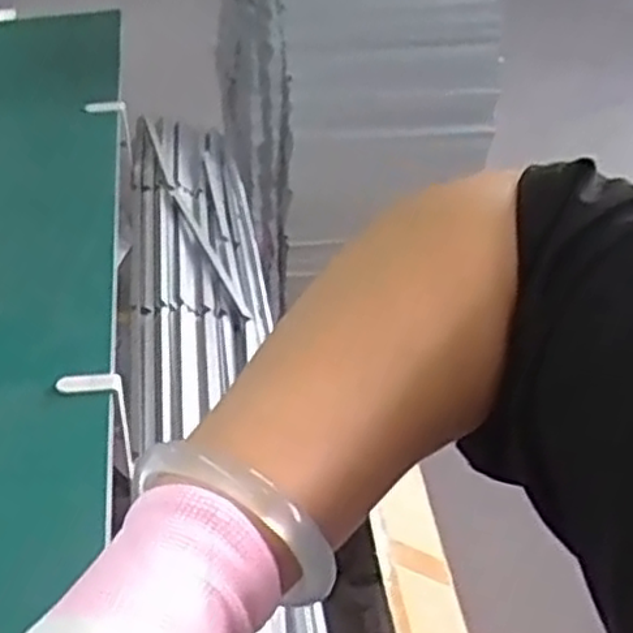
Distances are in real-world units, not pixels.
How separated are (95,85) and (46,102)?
0.105 metres

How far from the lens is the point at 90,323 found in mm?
928

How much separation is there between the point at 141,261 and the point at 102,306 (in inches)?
10.88

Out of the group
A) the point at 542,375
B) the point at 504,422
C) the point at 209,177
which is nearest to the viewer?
the point at 542,375

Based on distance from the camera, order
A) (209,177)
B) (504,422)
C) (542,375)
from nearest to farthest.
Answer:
(542,375) < (504,422) < (209,177)

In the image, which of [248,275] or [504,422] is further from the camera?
[248,275]

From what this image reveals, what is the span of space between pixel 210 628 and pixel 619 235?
0.200m

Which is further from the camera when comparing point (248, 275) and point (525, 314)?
point (248, 275)

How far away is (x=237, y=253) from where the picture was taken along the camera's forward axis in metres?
1.327

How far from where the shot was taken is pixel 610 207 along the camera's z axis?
34.0cm

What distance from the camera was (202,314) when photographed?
1141 millimetres

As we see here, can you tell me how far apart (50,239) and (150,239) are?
21.1cm

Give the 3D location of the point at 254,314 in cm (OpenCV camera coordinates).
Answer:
(-8.4, -0.2, 117.6)

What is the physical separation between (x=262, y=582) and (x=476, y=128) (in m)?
1.343

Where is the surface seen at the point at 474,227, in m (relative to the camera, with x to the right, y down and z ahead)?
(0.059, -0.033, 0.353)

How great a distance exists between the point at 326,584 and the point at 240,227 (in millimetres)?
1139

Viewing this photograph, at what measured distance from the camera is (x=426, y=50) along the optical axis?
140.4cm

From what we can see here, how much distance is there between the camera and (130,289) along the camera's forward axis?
115.8 cm

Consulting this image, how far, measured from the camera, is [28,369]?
0.876m

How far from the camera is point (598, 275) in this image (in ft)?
1.069

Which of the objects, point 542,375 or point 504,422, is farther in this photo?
point 504,422

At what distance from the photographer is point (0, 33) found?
1664mm

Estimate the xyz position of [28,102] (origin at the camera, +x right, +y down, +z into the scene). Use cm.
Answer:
(-48.8, -36.2, 147.9)
